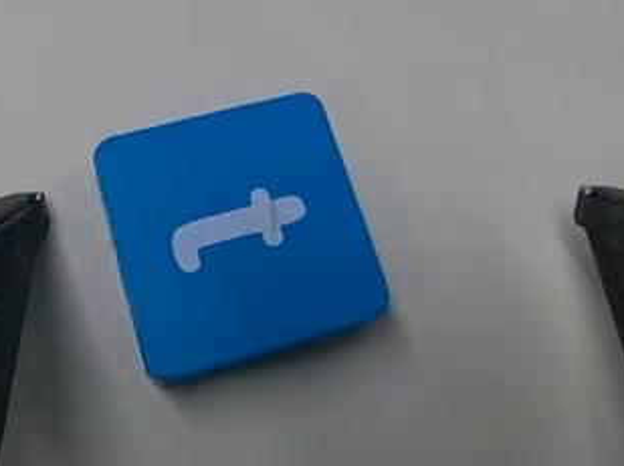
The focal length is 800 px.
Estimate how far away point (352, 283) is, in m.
0.100
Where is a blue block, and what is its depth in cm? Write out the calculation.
Pixel: (239, 228)
Edge pixels: (119, 266), (356, 199)
Span in pixels = sqrt((356 - 119)**2 + (266 - 199)**2) = 246 px
Actual span ~ 3.1 cm
Depth = focal length * actual span / span in pixels = 800 * 3.1 / 246 = 10.1 cm
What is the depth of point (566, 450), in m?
0.106
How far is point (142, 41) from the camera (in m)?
0.123
